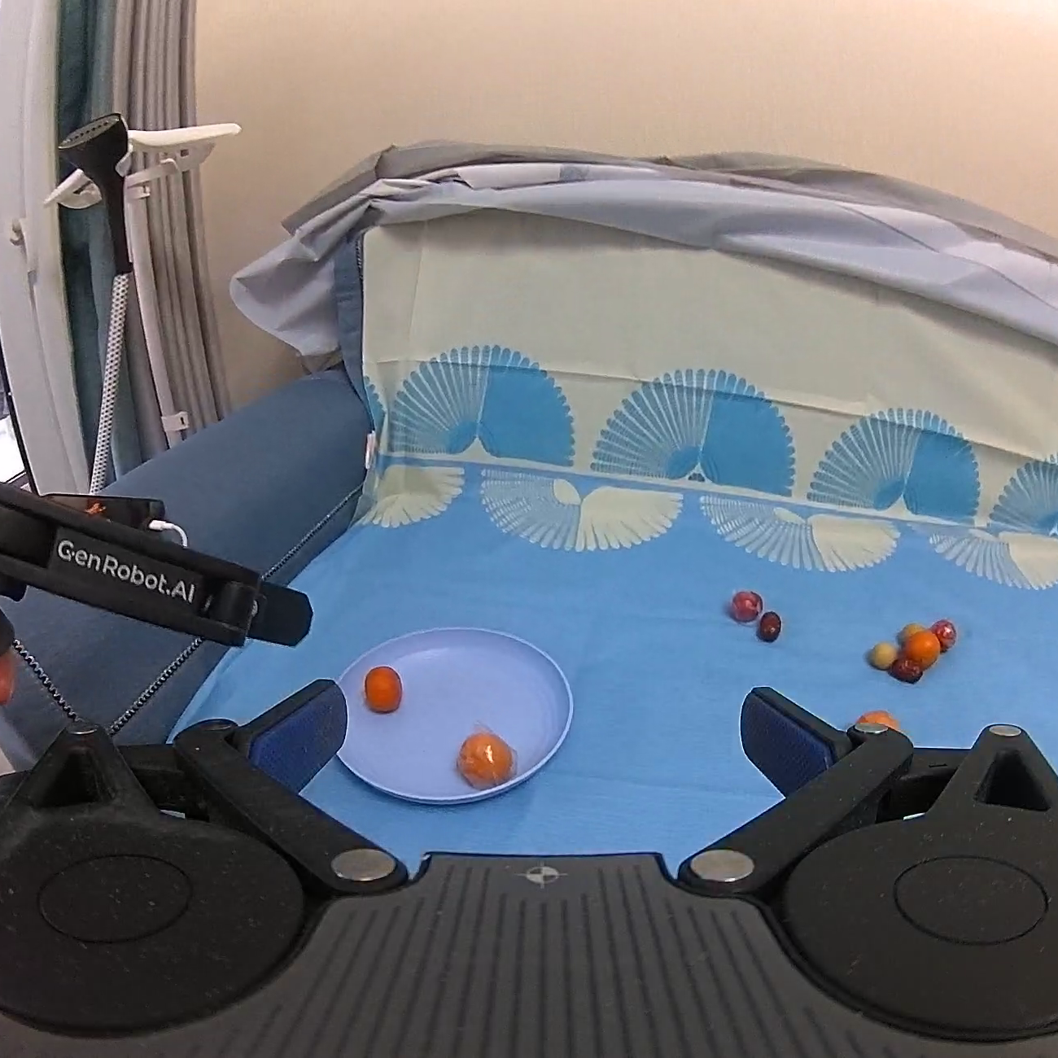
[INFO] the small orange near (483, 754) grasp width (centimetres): 4.1
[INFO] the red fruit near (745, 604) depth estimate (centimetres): 59.1
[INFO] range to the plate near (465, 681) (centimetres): 52.1
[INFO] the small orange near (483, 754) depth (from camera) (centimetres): 41.7
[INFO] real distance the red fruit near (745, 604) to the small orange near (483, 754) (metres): 0.315
